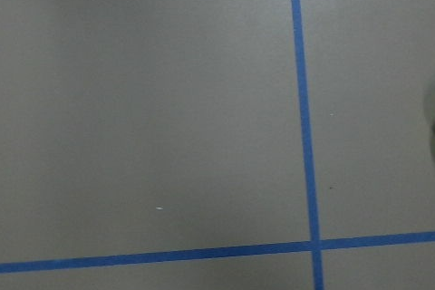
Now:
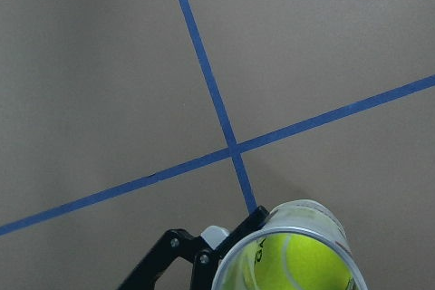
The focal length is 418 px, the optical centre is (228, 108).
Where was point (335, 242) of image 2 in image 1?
out of view
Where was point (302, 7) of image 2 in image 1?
[52, 151]
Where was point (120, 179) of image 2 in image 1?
out of view
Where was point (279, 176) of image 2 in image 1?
out of view
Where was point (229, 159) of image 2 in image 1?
out of view
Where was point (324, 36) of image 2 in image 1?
[62, 186]
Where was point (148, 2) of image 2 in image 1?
out of view
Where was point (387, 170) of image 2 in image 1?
out of view
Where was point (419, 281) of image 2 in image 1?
out of view
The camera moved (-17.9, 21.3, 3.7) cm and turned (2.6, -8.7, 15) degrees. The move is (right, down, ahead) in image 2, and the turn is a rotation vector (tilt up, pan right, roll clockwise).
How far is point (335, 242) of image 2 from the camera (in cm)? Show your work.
In image 1: out of view, so can't triangulate
Depth by eye ≈ 23.3 cm
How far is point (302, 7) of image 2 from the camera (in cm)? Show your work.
In image 1: (52, 151)
Lens distortion: small
Corrected for the turn = (52, 151) rotated by (-2.6, 8.7, -15) degrees = (140, 202)
Disparity in y = 202 - 7 = 195 px
Pixels from centre = 202 - 108 = 94 px
Depth = (focal length · move down - pixels from centre · move ahead) / disparity = (418 · 21.3 - 94 · 3.7) / 195 = (8903.4 - 347.8) / 195 = 8555.6 / 195 = 43.9 cm
